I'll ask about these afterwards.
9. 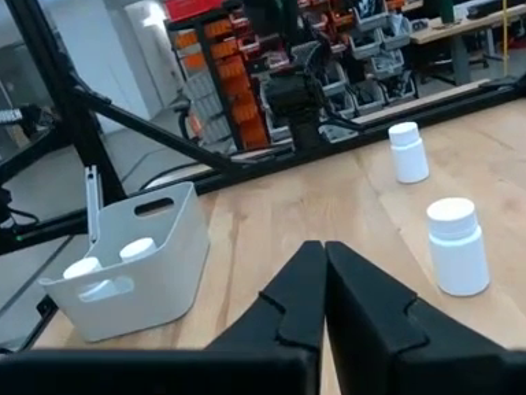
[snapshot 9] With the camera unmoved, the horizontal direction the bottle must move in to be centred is left.
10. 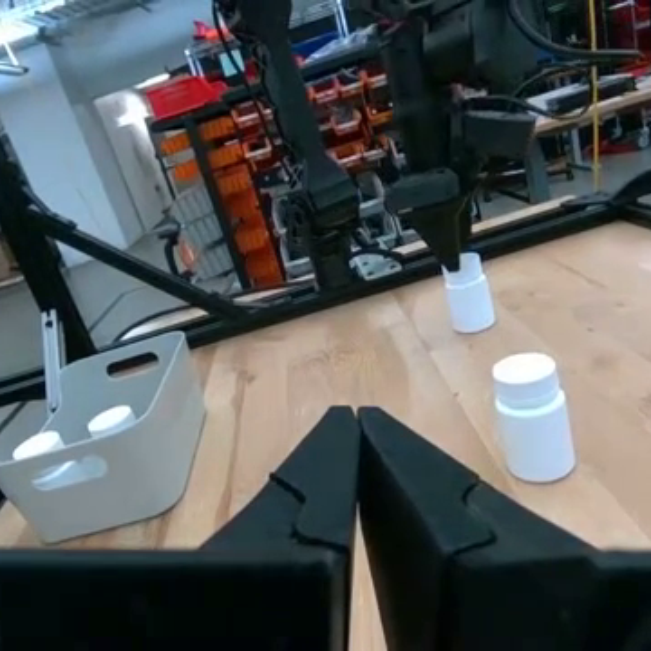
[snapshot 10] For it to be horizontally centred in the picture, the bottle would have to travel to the left.
